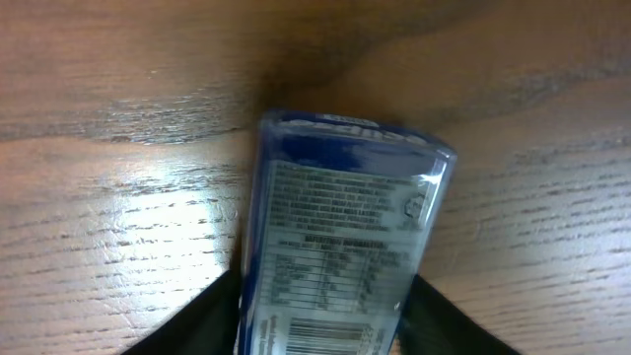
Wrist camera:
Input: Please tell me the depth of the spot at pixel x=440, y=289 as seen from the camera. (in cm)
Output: I'd say 10.2 cm.
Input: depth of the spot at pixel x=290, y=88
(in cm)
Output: 7.7 cm.
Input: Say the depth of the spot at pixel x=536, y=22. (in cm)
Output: It's 7.5 cm away.
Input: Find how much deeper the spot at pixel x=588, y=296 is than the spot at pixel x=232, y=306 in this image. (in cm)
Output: Close to 2.7 cm.
